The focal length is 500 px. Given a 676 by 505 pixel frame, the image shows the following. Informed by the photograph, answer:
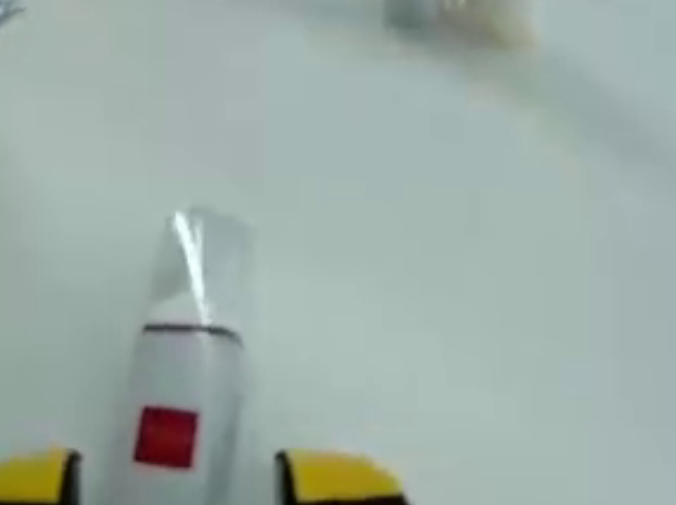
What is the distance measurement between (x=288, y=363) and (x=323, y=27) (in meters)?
0.187

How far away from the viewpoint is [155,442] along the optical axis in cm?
10.6

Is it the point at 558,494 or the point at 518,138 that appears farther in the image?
the point at 518,138

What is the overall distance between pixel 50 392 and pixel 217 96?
0.150 meters

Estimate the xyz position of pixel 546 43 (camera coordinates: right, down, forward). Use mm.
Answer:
(132, -116, 259)

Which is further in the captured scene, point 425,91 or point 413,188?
point 425,91

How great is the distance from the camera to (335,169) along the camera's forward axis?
0.195 meters

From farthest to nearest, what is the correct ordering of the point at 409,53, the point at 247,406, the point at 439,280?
the point at 409,53
the point at 439,280
the point at 247,406

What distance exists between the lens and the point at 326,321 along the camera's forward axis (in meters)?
0.160

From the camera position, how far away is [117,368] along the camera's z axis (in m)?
0.144

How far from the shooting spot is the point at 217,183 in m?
0.189

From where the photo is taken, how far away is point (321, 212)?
0.602ft

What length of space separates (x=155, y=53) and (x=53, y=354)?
0.563ft

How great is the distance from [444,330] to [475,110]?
0.367 feet

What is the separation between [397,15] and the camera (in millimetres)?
253

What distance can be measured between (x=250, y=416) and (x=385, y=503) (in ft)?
0.211

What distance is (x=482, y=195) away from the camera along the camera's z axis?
0.193 meters

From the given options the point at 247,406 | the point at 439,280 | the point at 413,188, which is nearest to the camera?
the point at 247,406

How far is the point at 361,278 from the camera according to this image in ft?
0.557

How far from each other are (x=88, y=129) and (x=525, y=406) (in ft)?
0.702

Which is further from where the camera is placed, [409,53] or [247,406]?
[409,53]

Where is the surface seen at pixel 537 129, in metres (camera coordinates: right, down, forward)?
(0.097, -0.054, 0.217)

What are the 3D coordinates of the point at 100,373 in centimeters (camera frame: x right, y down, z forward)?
(-7.4, 4.0, 14.3)
